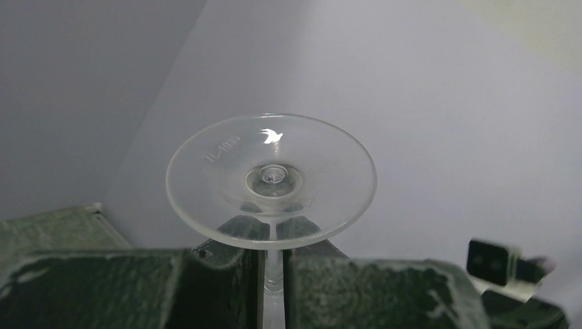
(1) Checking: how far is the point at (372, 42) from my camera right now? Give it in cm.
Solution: Around 58.9 centimetres
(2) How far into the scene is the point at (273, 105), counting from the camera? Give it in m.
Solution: Around 0.645 metres
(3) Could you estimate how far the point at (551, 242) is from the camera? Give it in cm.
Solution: Around 53.5 centimetres
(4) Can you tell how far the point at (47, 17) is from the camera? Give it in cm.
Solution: Around 45.4 centimetres
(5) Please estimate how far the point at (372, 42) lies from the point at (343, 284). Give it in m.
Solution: Around 0.635 metres
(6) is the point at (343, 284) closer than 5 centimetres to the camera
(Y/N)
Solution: Y
